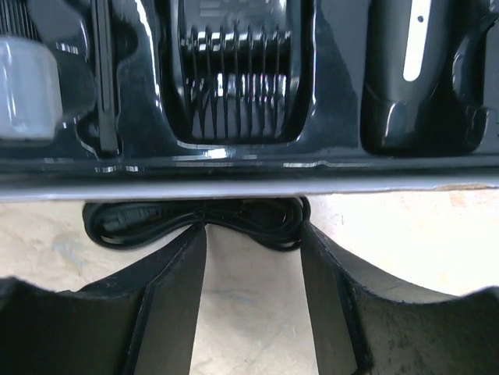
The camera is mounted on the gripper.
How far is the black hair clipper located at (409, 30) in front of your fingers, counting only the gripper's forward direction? Something like 0.03 m.
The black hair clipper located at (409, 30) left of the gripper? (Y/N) N
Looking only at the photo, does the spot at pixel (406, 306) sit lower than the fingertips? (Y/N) Y.
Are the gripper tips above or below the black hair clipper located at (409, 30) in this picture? The gripper tips appear below the black hair clipper located at (409, 30) in the picture.
